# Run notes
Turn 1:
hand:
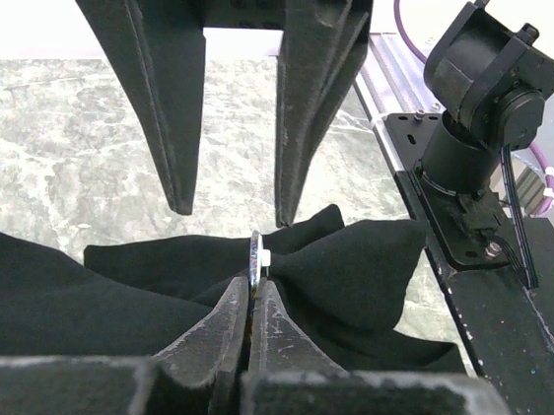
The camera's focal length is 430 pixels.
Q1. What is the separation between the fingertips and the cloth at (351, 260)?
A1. Approximately 14.7 centimeters.

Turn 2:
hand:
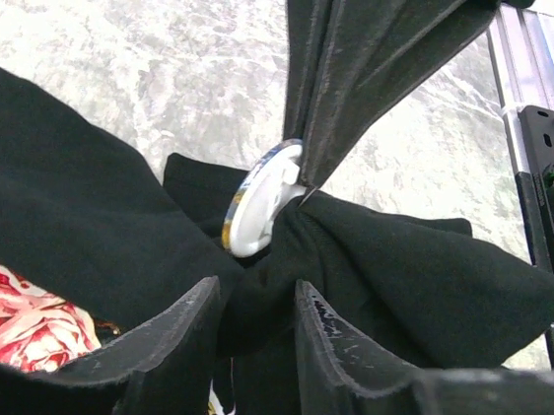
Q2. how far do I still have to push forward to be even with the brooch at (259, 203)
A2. Roughly 1.0 centimeters ahead of the tips.

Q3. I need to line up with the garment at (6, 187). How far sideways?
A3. For the garment at (6, 187): 12.5 centimeters to the left.

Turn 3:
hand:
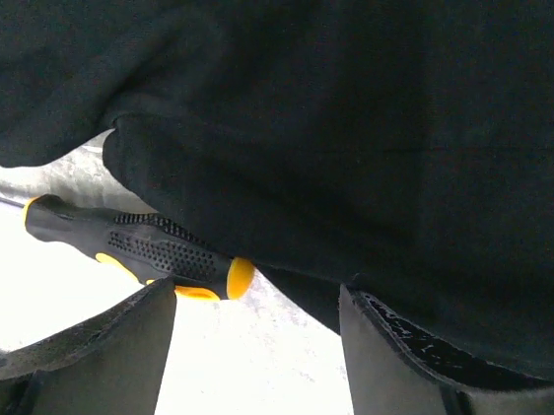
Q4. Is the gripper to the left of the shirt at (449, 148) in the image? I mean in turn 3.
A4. Yes.

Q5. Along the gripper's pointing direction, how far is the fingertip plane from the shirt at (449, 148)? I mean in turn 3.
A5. That'd be 2.0 centimeters.

